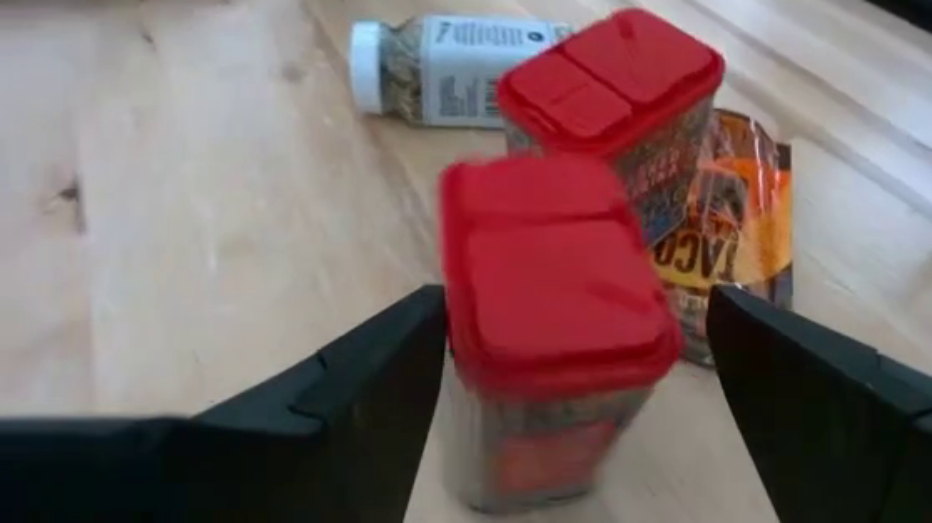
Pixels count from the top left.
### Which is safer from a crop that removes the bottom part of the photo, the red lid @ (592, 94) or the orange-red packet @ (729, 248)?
the red lid

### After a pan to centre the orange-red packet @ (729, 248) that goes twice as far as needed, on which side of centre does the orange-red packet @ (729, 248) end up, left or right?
left

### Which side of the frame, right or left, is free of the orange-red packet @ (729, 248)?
left

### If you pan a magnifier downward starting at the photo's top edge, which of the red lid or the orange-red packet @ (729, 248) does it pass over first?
the red lid

